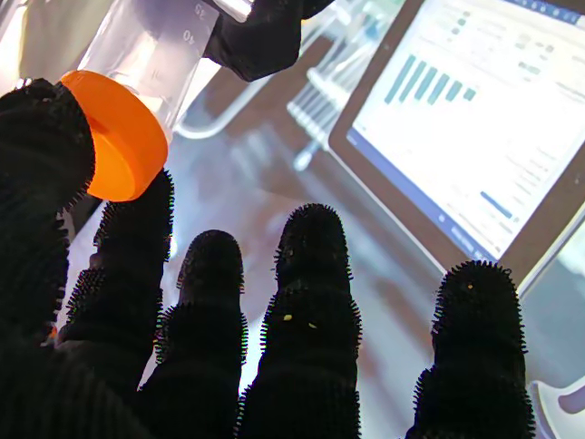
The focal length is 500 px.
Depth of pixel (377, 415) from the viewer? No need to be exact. I'd say 26 inches.
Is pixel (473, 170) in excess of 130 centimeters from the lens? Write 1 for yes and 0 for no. 0
